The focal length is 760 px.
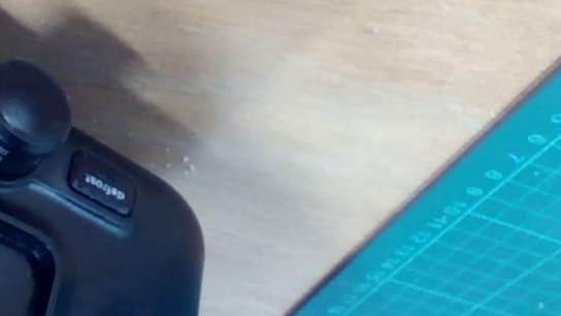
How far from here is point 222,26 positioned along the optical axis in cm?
28.9

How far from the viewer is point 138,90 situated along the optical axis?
31.9 cm

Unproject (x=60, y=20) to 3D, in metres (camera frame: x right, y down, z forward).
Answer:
(-0.084, -0.053, 0.290)

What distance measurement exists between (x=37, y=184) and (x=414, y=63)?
0.484 ft

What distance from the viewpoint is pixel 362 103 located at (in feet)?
1.049

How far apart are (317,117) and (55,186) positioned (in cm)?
11.6

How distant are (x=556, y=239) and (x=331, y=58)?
0.160 metres

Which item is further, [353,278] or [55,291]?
[353,278]

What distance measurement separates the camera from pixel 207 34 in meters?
0.293

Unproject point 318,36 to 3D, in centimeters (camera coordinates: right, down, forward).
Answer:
(1.5, -4.6, 29.2)

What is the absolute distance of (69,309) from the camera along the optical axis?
24.9 cm

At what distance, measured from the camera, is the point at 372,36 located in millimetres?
291

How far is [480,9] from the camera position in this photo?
27.9 centimetres

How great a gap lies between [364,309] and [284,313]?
0.159 ft

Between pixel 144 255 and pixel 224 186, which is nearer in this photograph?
pixel 144 255

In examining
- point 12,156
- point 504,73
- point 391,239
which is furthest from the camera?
point 391,239

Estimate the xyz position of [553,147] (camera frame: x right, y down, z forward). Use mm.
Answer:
(114, -5, 331)

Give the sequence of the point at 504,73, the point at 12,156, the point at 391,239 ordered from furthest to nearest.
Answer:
1. the point at 391,239
2. the point at 504,73
3. the point at 12,156

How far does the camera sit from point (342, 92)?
0.314m

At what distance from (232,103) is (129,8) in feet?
0.205

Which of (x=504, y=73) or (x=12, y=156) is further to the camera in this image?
(x=504, y=73)

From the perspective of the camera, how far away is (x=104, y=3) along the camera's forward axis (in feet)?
0.928

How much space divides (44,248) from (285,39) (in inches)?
4.59
